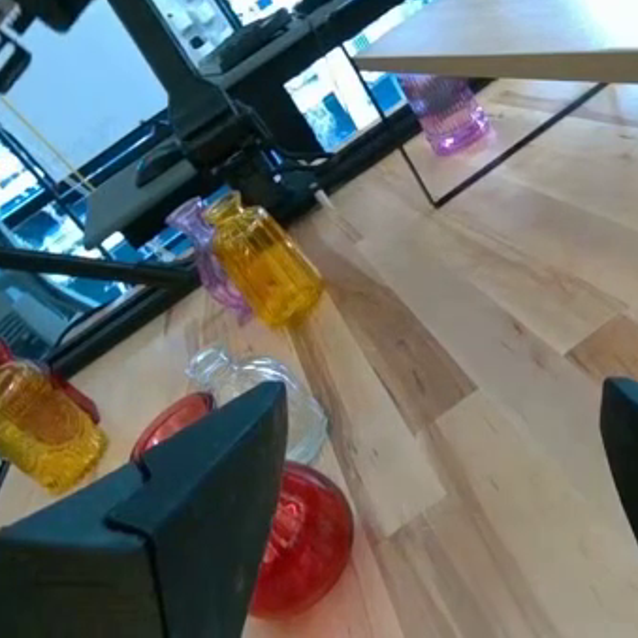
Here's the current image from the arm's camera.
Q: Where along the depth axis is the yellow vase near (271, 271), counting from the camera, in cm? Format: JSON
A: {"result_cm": 50.5}
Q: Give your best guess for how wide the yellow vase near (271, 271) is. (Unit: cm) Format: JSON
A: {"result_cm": 5.9}
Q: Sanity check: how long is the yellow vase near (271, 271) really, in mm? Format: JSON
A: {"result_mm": 117}
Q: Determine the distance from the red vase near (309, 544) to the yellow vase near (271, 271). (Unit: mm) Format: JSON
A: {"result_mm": 280}
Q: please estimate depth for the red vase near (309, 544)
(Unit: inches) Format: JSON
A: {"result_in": 10.5}
